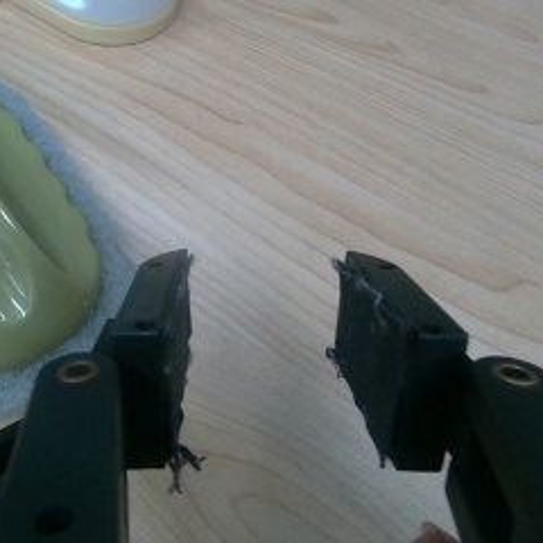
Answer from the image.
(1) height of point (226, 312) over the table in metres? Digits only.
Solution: 0.000
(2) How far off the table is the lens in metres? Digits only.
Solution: 0.160
